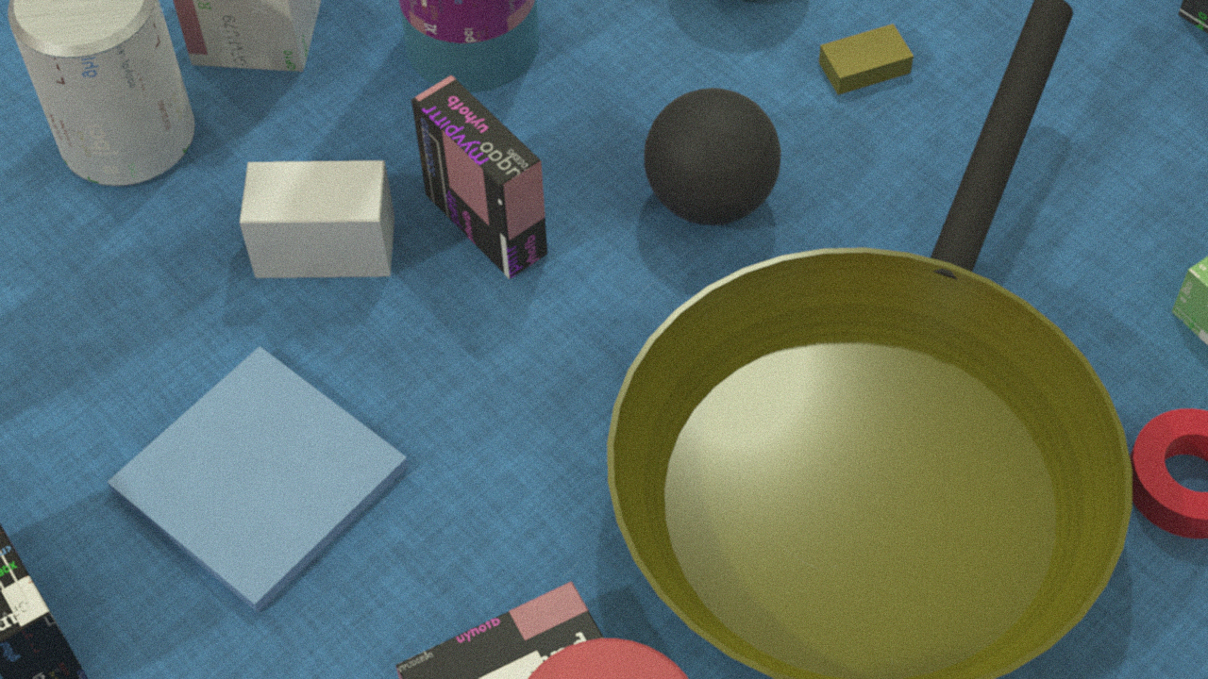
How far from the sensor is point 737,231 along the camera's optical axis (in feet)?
3.31

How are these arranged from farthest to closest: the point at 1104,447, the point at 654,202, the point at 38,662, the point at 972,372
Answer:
the point at 654,202 → the point at 972,372 → the point at 1104,447 → the point at 38,662

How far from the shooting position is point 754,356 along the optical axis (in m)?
0.96

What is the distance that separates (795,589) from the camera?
0.89 metres

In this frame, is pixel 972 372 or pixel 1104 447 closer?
pixel 1104 447

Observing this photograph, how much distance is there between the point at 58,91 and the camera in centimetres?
96.9

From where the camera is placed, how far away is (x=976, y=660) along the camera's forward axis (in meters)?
0.85

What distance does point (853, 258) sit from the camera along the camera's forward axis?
94.5 cm

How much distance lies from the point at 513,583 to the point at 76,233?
1.040 ft

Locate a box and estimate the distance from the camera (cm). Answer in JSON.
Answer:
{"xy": [318, 219], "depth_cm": 95.7}

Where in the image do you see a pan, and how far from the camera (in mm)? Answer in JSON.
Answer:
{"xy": [878, 449], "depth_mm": 927}

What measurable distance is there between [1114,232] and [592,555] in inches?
13.07

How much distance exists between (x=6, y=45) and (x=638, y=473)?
469 mm

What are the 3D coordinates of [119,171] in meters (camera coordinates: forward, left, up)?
(1.018, 0.258, 0.090)

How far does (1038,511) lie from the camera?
90.6cm

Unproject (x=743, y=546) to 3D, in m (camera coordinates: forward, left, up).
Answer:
(0.899, -0.065, -0.097)

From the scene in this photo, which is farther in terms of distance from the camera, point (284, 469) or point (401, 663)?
point (284, 469)

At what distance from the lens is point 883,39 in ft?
3.49

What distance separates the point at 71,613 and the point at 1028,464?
459 mm
